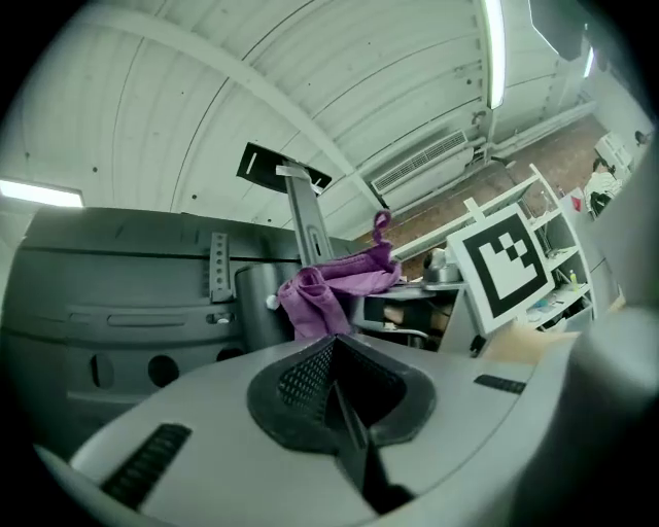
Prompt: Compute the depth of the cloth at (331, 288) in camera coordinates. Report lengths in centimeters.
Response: about 12.7 cm

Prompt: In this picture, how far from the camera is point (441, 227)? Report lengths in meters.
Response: about 1.370 m

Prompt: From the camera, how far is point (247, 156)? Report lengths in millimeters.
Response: about 310 mm

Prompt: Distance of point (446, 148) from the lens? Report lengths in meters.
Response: about 1.265 m

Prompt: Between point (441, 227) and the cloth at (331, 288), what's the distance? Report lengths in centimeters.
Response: about 172.0 cm

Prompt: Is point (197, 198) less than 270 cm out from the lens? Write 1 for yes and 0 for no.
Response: 1

